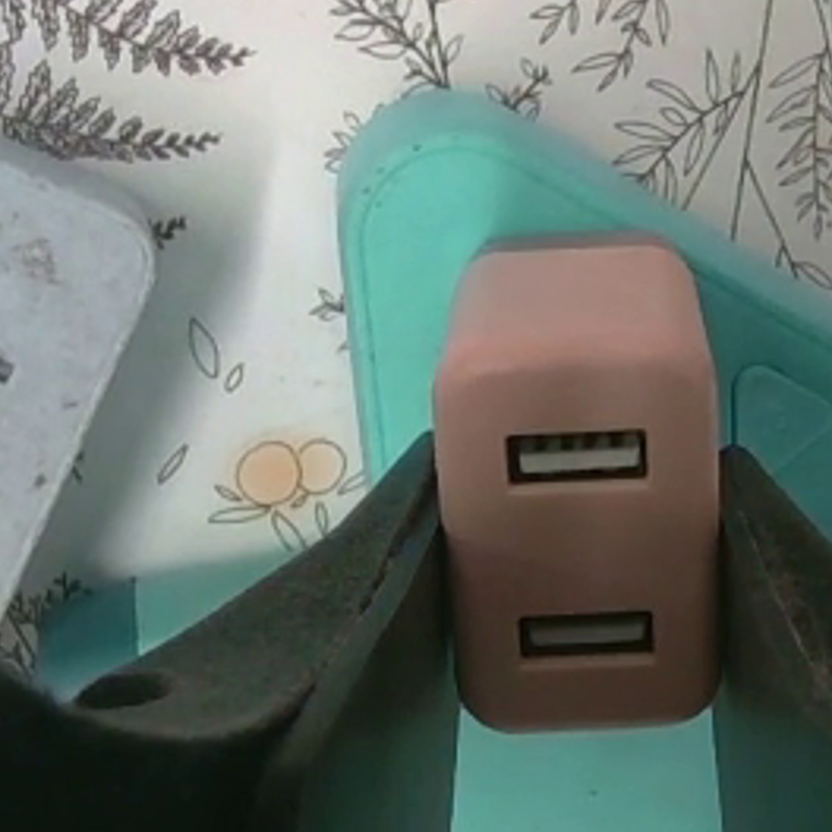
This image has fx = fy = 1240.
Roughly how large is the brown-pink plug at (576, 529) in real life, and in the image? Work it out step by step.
Actual size ~ 5.1 cm
Edge pixels: (576, 241), (576, 726)
Size in pixels = 726 - 241 = 485 px
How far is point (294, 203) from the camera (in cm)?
18.1
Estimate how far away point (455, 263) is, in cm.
15.4
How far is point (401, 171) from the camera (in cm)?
15.0
